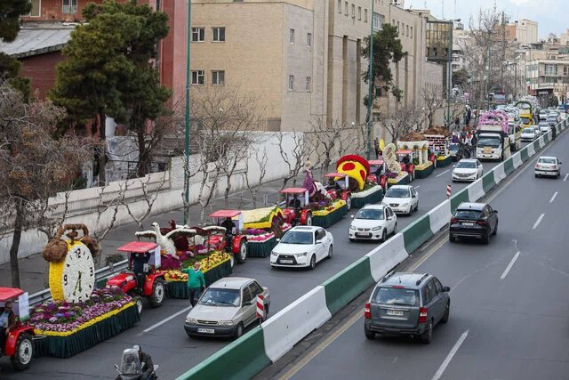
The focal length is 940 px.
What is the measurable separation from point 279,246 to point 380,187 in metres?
19.6

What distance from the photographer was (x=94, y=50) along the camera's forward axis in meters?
40.6

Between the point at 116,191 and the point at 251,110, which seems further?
the point at 251,110

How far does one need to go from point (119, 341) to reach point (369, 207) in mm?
17683

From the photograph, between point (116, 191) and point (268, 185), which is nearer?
point (116, 191)

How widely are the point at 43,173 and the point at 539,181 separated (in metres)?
41.0

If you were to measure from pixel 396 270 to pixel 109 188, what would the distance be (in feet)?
49.0

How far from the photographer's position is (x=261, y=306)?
80.2 ft

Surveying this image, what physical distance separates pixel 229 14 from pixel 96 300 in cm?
4473

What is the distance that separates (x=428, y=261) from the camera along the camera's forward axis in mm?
35031

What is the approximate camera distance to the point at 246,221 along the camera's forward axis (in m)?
37.6

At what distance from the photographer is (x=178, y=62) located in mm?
58438

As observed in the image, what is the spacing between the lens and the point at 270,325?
22250 millimetres

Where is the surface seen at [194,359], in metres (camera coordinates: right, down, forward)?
(-2.17, 4.07, 22.47)

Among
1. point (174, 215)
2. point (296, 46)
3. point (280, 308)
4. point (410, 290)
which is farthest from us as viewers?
point (296, 46)

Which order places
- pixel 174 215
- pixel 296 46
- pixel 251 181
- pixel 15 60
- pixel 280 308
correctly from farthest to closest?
pixel 296 46 > pixel 251 181 > pixel 174 215 > pixel 15 60 > pixel 280 308

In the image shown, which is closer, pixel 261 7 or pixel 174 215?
pixel 174 215

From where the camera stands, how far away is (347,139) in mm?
72375

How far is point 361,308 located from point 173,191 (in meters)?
21.3

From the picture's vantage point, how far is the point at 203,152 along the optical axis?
44375 mm

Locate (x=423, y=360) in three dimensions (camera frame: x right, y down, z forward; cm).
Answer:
(326, 400, 2192)

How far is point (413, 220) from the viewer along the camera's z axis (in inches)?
1770

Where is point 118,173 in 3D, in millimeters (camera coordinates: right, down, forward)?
(-8853, -854, 50000)
